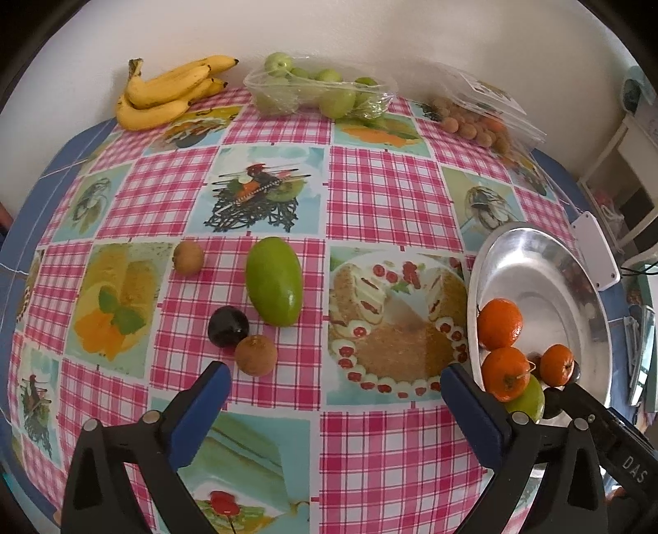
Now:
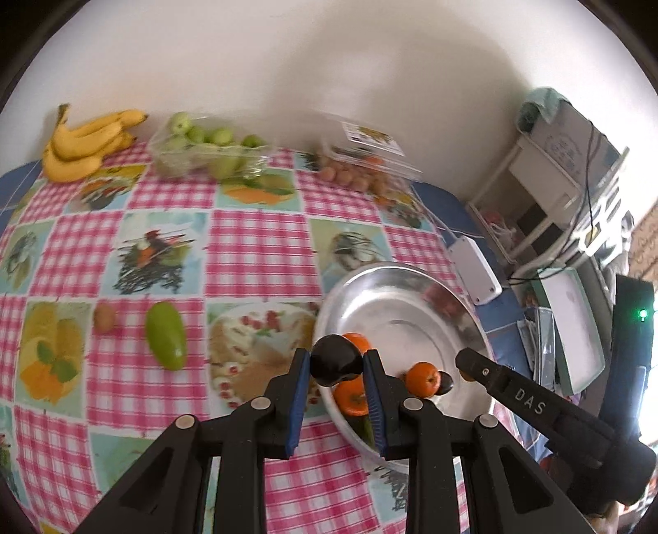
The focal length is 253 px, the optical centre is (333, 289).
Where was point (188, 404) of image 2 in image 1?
[294, 372]
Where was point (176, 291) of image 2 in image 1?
[289, 229]
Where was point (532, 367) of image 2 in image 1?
[631, 372]
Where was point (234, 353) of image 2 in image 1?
[362, 310]
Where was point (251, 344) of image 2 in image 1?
[383, 300]
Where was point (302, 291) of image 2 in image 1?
[441, 243]
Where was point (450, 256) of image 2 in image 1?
[574, 232]
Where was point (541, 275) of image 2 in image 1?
[648, 271]
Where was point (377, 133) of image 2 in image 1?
[496, 89]
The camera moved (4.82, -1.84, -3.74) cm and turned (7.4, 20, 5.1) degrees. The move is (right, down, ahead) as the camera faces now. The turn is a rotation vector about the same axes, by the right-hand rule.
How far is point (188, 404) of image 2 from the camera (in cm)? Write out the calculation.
Match in image 1: (294, 372)
Lens distortion: too large to triangulate
Estimated depth ≈ 16.3 cm
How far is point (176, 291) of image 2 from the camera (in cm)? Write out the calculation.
Match in image 1: (289, 229)
Lens distortion: too large to triangulate
Estimated depth ≈ 20.7 cm
